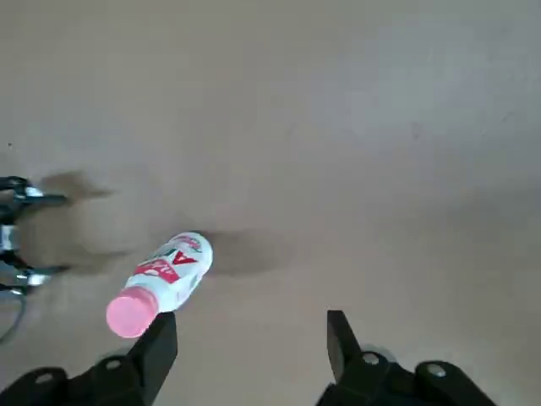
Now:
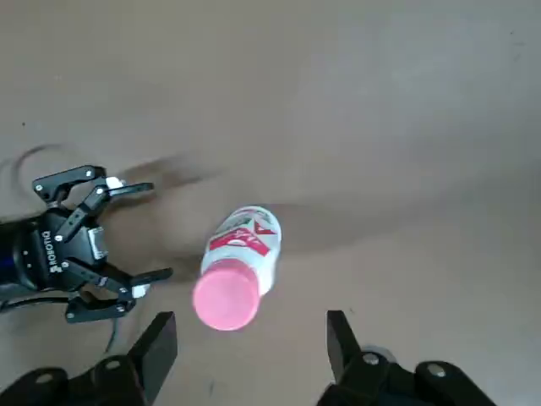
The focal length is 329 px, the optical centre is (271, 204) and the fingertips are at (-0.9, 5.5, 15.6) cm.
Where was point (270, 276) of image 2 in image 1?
[178, 297]
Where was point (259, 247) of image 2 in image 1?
[170, 276]
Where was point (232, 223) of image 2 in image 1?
[161, 250]
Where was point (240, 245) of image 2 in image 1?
[152, 275]
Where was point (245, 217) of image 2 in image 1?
[173, 247]
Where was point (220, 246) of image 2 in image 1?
[139, 273]
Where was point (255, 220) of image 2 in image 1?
[180, 250]
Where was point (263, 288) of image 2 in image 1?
[162, 309]
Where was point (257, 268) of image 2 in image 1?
[159, 294]
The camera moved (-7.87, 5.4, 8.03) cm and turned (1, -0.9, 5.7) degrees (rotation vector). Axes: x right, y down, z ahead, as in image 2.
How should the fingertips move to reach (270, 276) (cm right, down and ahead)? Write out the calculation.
Same point in image 1: (178, 297)
Lens distortion: small
With the camera's turn undone = (178, 297) rotated by (-1, 0.9, -5.7) degrees = (193, 311)
Disparity in x = 193 - 270 = -77 px
Pixels from centre = 193 - 271 = -78 px
Depth = (focal length * move right - pixels from centre * move ahead) / disparity = (329 * (-7.87) - (-78) * 8.03) / (-77) = (-2589.23 - (-626.34)) / (-77) = -1962.89 / (-77) = 25.5 cm
Right of the camera = (x - centre x) * depth / focal length = (270 - 271) * 25.5 / 329 = -0.1 cm
Down from the camera = (y - centre y) * depth / focal length = (276 - 204) * 25.5 / 329 = 5.6 cm
From the fingertips = (right, down, depth) - fingertips = (-0.1, 5.6, 25.5) - (-0.9, 5.5, 15.6) = (0.8, 0.1, 9.9) cm
Would the fingertips close on that exact spot? no
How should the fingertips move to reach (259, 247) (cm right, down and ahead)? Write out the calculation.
Same point in image 1: (170, 276)
Lens distortion: small
With the camera's turn undone = (170, 276) rotated by (-1, 0.9, -5.7) degrees = (183, 291)
Disparity in x = 183 - 259 = -76 px
Pixels from centre = 183 - 271 = -88 px
Depth = (focal length * move right - pixels from centre * move ahead) / disparity = (329 * (-7.87) - (-88) * 8.03) / (-76) = (-2589.23 - (-706.64)) / (-76) = -1882.59 / (-76) = 24.8 cm
Right of the camera = (x - centre x) * depth / focal length = (259 - 271) * 24.8 / 329 = -0.9 cm
Down from the camera = (y - centre y) * depth / focal length = (247 - 204) * 24.8 / 329 = 3.2 cm
From the fingertips = (right, down, depth) - fingertips = (-0.9, 3.2, 24.8) - (-0.9, 5.5, 15.6) = (0.0, -2.3, 9.2) cm
Would the fingertips close on that exact spot? no
